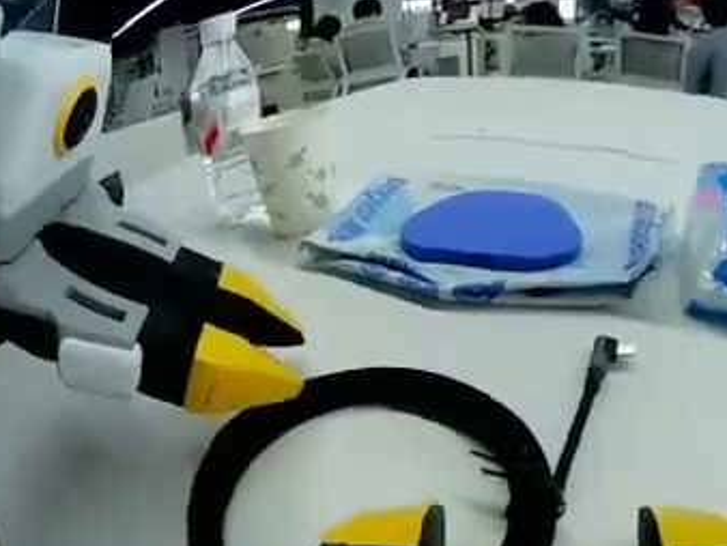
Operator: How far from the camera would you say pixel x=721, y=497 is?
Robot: approx. 10.1 cm
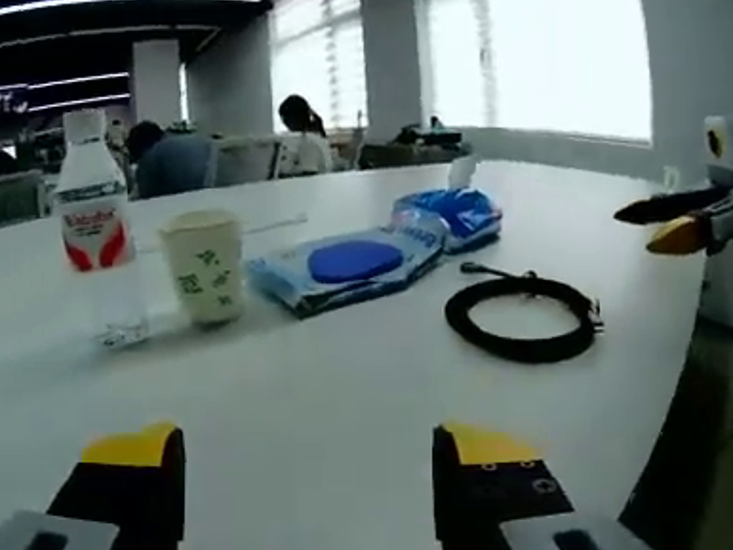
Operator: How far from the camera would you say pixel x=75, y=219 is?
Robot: approx. 21.6 cm
